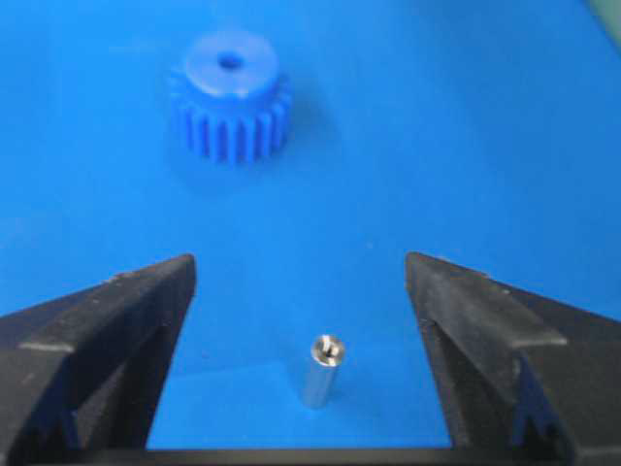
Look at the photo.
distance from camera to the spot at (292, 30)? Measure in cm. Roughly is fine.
41 cm
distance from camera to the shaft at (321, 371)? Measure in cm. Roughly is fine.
23 cm
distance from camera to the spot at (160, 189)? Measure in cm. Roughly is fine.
32 cm
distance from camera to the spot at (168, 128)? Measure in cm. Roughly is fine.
35 cm
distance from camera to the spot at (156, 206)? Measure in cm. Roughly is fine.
31 cm
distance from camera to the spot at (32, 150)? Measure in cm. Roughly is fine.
33 cm
